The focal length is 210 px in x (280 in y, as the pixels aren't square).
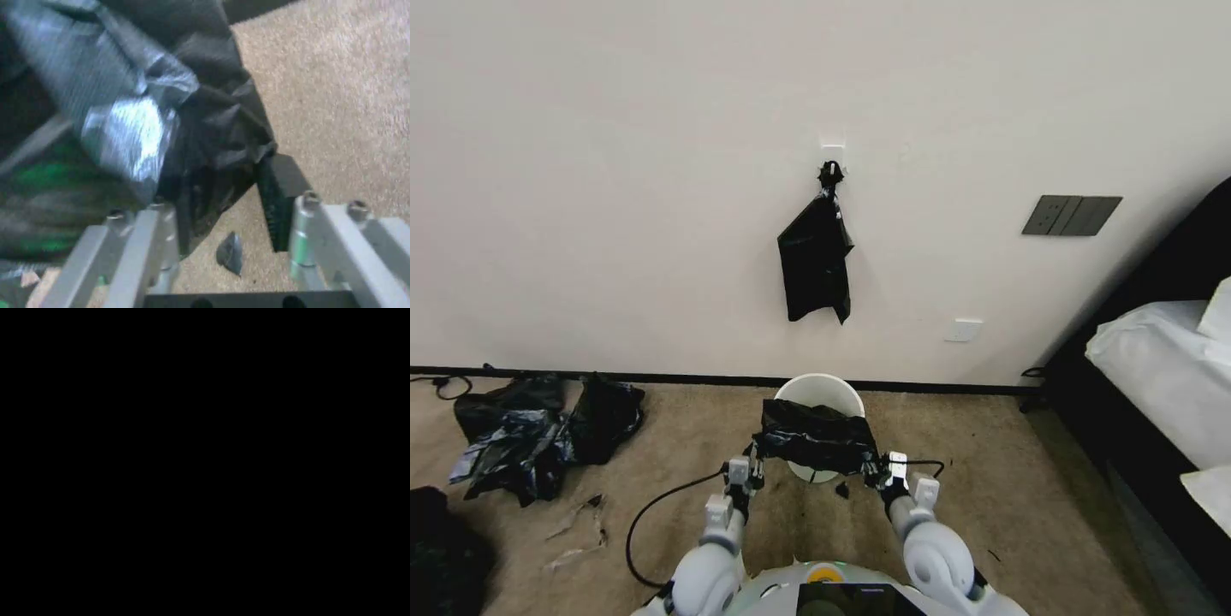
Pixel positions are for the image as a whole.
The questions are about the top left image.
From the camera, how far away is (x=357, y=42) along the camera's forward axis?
1.200 ft

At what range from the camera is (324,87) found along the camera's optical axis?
0.36m

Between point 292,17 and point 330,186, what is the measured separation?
0.905ft

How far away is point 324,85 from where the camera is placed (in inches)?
14.16

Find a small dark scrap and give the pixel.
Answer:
[230, 253]

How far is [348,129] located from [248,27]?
0.852ft

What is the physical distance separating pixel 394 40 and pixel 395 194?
8.08 inches

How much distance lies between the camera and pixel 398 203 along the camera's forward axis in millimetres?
271

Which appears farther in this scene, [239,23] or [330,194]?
[239,23]

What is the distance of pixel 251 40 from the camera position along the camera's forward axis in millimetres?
442

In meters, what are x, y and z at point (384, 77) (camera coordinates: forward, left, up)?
(0.331, -0.287, 0.090)

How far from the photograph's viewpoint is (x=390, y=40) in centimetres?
34.9

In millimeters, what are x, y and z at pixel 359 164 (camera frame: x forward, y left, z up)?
(302, -226, -12)

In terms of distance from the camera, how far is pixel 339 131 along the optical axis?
12.86 inches

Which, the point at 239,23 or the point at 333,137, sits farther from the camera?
the point at 239,23

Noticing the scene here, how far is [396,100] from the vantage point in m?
0.32

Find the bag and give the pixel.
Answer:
[205, 119]

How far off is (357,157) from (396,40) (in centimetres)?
17.8

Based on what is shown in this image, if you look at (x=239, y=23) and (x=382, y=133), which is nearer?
(x=382, y=133)
